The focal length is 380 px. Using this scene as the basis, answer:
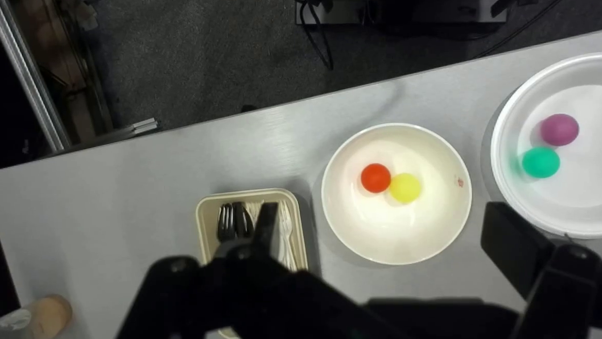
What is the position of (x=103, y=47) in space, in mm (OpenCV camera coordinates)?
(-764, -473, 1469)

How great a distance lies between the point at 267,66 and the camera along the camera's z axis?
1353 mm

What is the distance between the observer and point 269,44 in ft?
4.41

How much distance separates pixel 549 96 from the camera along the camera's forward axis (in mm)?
473

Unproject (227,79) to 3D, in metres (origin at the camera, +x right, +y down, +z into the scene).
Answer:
(-0.271, -0.330, 1.389)

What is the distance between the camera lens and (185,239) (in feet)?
2.02

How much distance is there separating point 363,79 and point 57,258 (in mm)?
998

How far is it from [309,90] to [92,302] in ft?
3.02

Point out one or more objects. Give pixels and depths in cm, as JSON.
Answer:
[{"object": "yellow ball", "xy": [407, 188], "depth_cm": 48.8}, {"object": "round white plate", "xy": [593, 213], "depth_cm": 47.4}, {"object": "orange-red ball", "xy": [376, 177], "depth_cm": 49.2}, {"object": "white bowl", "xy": [397, 242], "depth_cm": 50.3}, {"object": "purple-pink ball", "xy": [559, 129], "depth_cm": 44.9}, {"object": "green ball", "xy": [541, 162], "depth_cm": 46.1}]

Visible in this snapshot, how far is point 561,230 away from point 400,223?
19.7 cm

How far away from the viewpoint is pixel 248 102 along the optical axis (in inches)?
54.42

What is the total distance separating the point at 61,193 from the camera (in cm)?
65.1

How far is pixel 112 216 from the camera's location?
25.10 inches

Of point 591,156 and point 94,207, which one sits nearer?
point 591,156

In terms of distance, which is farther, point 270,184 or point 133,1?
point 133,1

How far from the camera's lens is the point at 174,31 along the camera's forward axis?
55.23 inches

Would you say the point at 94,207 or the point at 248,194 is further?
the point at 94,207

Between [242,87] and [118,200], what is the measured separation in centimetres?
83.4
